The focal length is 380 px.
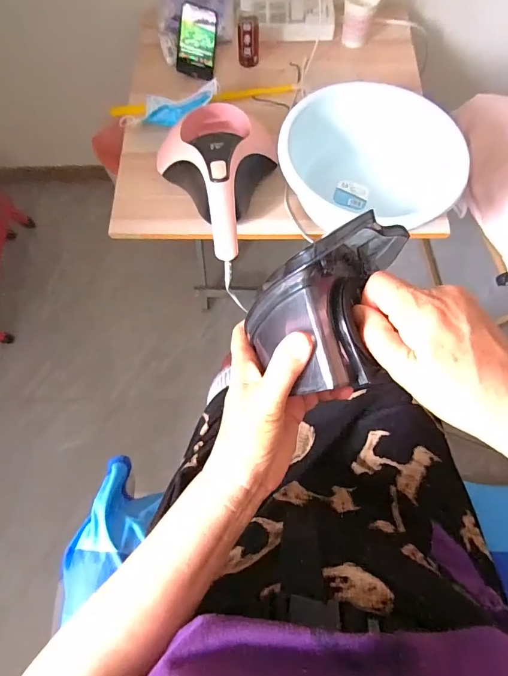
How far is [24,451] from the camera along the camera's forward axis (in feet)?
3.97

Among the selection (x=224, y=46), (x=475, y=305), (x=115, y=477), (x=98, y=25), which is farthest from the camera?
(x=98, y=25)

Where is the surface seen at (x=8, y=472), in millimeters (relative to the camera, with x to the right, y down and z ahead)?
(-763, 419, 1187)

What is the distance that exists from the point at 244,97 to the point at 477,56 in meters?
0.77

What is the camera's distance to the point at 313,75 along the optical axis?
0.81 meters

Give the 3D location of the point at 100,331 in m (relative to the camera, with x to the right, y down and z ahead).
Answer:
(-0.522, -0.023, 1.304)

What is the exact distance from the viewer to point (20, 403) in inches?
49.74

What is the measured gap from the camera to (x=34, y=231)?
1334 mm

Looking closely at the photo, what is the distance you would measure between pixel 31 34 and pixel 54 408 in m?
1.31

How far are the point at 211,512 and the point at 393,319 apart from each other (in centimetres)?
17.4

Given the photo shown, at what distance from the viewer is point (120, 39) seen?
1.52m

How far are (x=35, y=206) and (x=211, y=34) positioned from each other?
85.7cm

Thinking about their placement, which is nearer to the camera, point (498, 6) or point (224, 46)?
point (224, 46)

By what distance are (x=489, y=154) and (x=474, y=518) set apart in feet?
2.41

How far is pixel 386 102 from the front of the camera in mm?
628

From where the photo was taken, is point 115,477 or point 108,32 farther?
point 108,32

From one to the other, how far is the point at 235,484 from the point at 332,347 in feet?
0.37

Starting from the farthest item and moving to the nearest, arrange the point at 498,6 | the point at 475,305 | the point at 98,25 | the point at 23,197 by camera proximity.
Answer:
the point at 98,25 → the point at 23,197 → the point at 498,6 → the point at 475,305

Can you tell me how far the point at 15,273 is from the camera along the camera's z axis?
4.210ft

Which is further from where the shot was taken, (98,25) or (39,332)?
(98,25)

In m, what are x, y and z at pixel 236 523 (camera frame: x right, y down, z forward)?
(-0.012, 0.130, 0.268)

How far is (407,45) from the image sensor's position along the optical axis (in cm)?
84.1

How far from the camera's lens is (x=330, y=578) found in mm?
282
